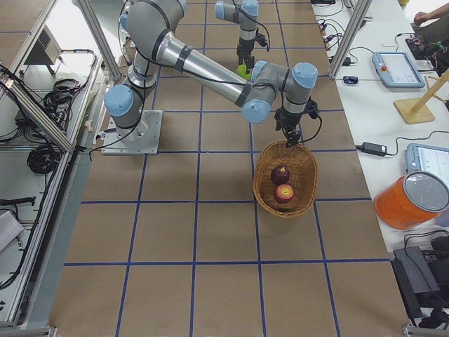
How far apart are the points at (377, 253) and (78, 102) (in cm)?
235.6
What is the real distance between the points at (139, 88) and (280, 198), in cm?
72.5
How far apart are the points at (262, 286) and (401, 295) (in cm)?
47.6
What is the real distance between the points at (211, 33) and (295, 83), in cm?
106.1
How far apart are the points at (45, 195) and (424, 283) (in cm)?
212.0
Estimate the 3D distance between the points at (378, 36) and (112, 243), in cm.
199.3
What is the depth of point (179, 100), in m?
1.344
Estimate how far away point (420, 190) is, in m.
0.940
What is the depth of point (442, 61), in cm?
175.9
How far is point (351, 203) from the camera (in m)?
1.053
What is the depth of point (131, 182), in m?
1.113
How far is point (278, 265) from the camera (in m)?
0.939
